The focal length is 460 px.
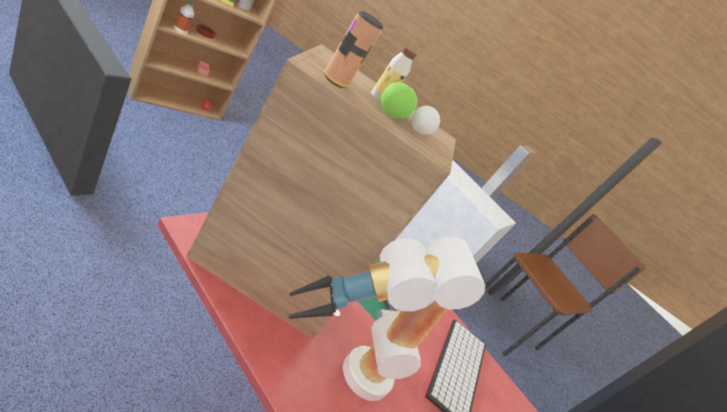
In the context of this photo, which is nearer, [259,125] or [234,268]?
[259,125]

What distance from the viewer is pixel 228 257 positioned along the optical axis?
41.88 inches

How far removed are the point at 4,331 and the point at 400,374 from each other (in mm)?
1220

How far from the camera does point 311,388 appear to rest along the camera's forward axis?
3.331 feet

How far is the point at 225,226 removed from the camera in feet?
3.364

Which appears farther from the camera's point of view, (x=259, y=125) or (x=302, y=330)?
(x=302, y=330)

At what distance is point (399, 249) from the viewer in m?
0.912

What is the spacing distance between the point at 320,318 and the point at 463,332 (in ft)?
1.874

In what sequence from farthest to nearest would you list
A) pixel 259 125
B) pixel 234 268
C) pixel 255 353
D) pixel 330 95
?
pixel 234 268
pixel 255 353
pixel 259 125
pixel 330 95

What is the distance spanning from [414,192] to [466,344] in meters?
0.732

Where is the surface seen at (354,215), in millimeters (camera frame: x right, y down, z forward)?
(-18, 18, 939)

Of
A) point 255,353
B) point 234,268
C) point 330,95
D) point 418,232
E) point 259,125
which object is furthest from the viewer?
point 418,232

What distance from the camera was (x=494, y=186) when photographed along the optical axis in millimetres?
2801

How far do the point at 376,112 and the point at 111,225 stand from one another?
4.835 feet

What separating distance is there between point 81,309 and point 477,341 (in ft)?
4.366

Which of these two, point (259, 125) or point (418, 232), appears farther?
point (418, 232)

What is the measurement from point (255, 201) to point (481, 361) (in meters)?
0.867

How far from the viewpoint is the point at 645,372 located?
2.150 m

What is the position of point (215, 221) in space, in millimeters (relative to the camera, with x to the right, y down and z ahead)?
(-331, 34, 1026)

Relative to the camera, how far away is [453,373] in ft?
4.198

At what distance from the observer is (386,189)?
2.943ft

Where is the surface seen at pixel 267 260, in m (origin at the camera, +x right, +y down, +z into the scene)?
(-0.219, 0.124, 1.043)

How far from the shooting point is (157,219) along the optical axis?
6.671 ft
